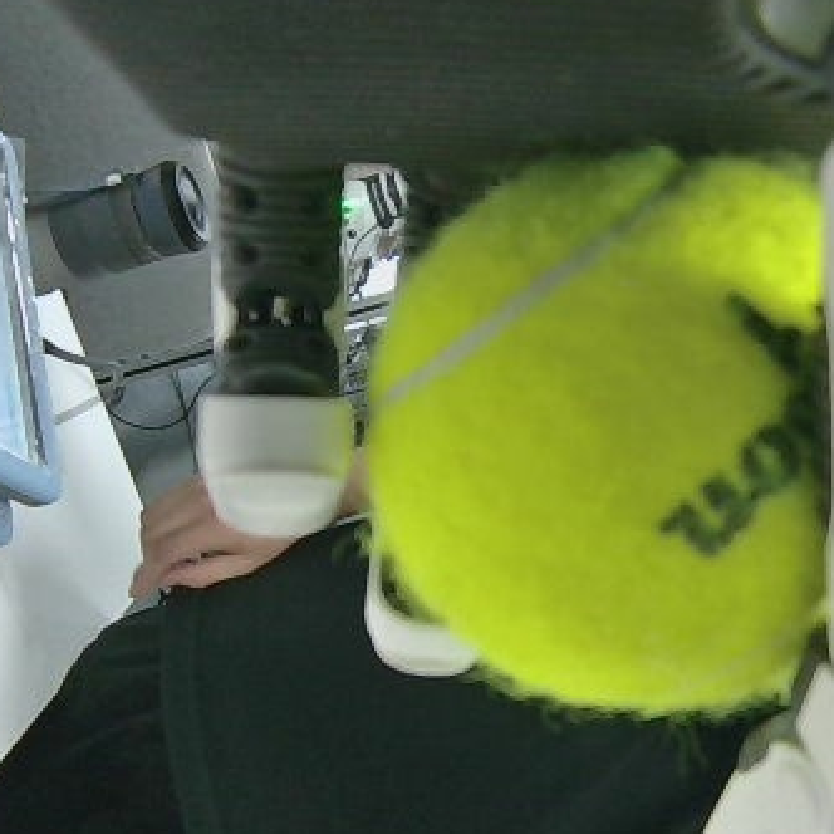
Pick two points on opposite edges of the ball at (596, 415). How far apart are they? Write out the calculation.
Actual size: about 5.5 cm
Edge pixels: (596, 159), (596, 709)
Size in pixels = 709 - 159 = 550 px
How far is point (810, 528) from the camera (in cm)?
10.5
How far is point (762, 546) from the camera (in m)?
0.10
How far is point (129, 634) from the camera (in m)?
0.96
